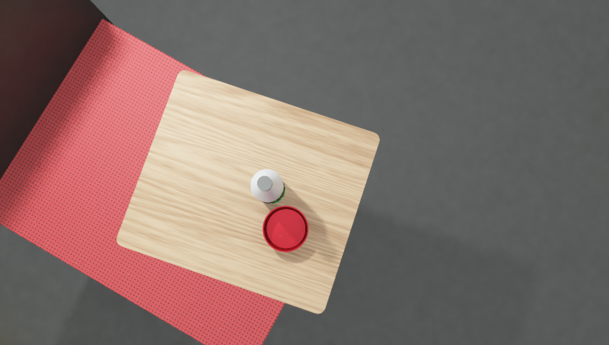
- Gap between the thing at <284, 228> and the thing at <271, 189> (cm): 1.1 centimetres
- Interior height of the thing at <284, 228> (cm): 3.0 centimetres
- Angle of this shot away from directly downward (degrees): 6 degrees
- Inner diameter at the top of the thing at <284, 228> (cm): 10.0 centimetres
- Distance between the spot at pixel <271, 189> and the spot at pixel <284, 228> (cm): 18.0 centimetres
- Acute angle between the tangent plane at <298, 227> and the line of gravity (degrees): 90 degrees
